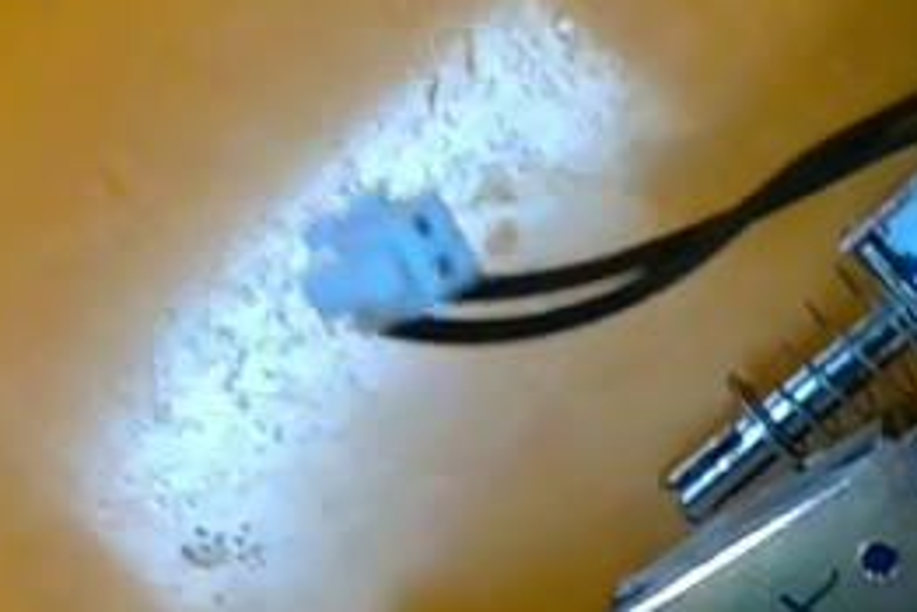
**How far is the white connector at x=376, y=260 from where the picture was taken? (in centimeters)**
12

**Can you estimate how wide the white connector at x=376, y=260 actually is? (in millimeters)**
15

